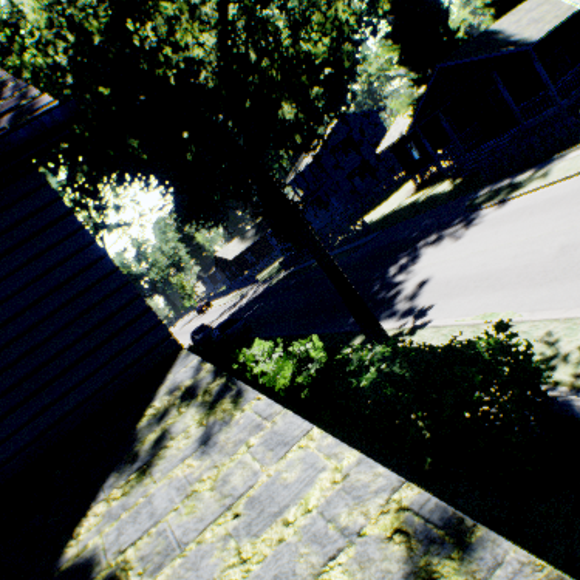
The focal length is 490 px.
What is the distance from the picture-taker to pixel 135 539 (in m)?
2.66

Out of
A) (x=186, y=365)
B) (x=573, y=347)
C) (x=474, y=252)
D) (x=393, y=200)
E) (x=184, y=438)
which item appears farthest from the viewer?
(x=393, y=200)

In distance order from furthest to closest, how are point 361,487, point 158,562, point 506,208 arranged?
point 506,208, point 158,562, point 361,487

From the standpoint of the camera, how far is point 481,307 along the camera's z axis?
13.1 metres

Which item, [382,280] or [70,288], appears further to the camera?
[382,280]

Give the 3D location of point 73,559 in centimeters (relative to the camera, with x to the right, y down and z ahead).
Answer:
(-127, 160, 282)

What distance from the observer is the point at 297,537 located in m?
2.03

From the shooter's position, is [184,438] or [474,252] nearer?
[184,438]

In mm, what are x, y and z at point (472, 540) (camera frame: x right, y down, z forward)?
(620, 854, 1593)

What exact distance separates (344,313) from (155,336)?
17444 mm

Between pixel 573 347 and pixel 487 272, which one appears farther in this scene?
pixel 487 272

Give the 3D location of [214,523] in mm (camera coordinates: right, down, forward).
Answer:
(-378, 1184, 2406)

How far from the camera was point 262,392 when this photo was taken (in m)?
14.7

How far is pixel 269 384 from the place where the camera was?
1193 cm

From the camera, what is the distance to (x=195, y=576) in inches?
84.8

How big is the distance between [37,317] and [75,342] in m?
0.39

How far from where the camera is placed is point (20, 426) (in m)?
4.52

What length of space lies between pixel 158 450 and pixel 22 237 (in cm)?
258

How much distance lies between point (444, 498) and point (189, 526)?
20.2ft

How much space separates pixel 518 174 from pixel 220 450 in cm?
2407

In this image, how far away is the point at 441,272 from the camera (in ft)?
58.8

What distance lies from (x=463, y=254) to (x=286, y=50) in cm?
915

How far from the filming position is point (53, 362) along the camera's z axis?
4.67m
